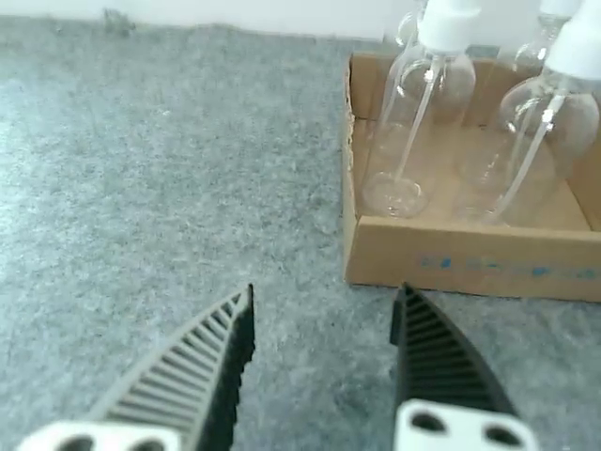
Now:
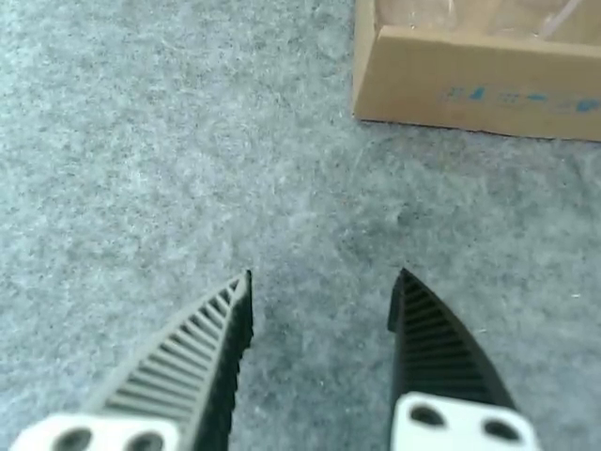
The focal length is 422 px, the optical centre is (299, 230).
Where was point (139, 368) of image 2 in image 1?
on the gripper
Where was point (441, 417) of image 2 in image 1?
on the gripper
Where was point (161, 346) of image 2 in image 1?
on the gripper
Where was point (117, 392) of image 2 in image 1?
on the gripper
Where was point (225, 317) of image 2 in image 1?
on the gripper
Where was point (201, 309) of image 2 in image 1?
on the gripper
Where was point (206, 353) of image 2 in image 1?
on the gripper
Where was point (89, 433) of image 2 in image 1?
on the gripper
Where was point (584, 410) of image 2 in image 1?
out of view
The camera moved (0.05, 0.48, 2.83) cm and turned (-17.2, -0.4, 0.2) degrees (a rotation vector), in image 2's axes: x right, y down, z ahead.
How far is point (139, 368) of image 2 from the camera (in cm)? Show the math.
In image 1: it moves with the camera, so can't triangulate
Depth by eye ≈ 9.2 cm
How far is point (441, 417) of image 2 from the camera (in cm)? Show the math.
In image 1: it moves with the camera, so can't triangulate
Depth by eye ≈ 8.1 cm
